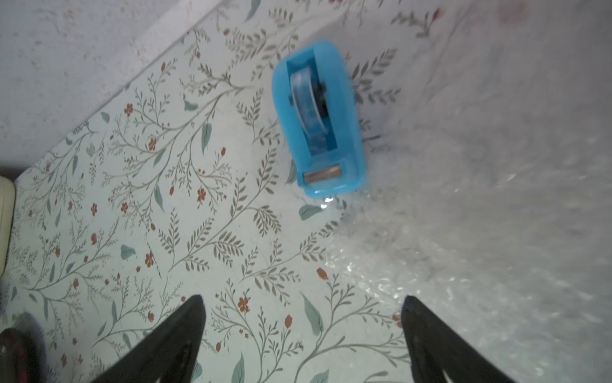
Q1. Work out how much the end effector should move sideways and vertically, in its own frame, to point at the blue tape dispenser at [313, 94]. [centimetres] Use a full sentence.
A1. To center the blue tape dispenser at [313, 94] on the tool axis, the gripper moves 0.5 centimetres right and 7.6 centimetres up.

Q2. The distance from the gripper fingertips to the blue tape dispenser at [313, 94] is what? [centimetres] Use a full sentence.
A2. Measured at the fingertips, my distance to the blue tape dispenser at [313, 94] is 11.3 centimetres.

